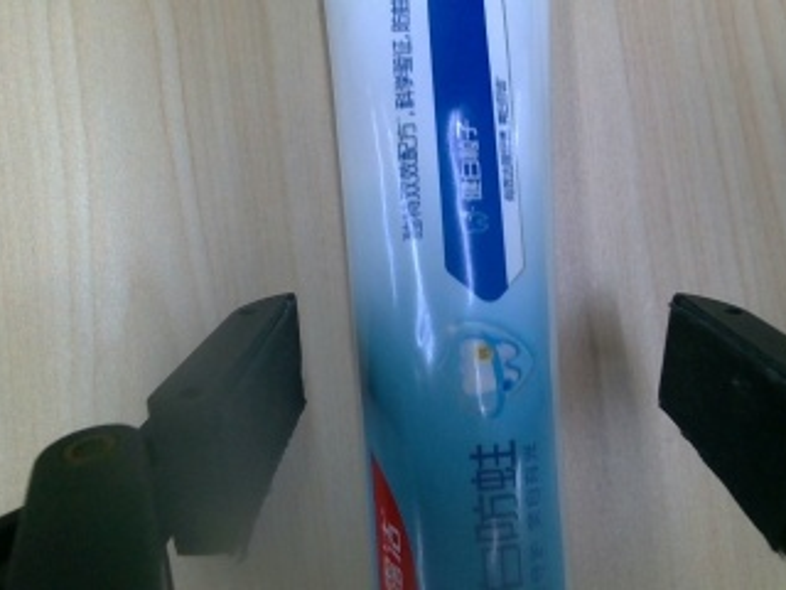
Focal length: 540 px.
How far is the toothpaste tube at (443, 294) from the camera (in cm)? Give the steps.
Actual size ~ 3.6 cm
Edges: (351, 297), (545, 291)
Size in the image = sqrt((545 - 351)**2 + (297 - 291)**2) = 194 px
Distance = focal length * actual size / size in the image = 540 * 3.6 / 194 = 10.0 cm
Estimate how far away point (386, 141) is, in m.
0.097
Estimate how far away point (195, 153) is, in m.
0.124
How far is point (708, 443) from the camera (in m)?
0.085
